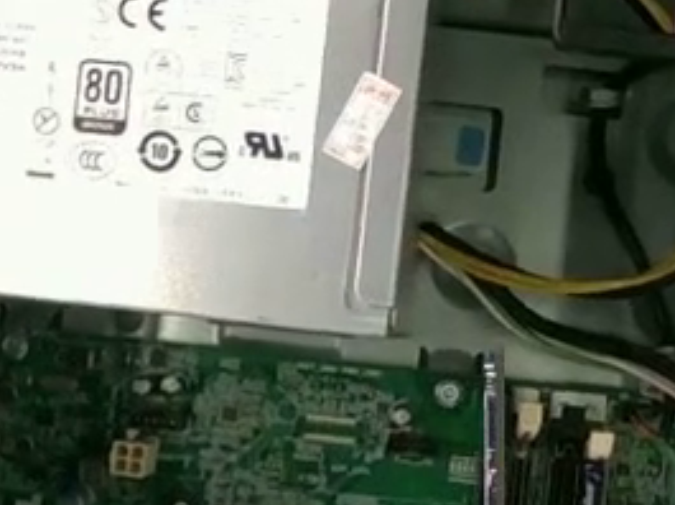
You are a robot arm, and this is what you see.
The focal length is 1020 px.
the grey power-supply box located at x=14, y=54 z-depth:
0.174 m
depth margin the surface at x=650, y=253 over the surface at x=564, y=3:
0.140 m
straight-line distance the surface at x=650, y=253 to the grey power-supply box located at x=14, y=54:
0.205 m
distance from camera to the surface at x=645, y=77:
0.314 m
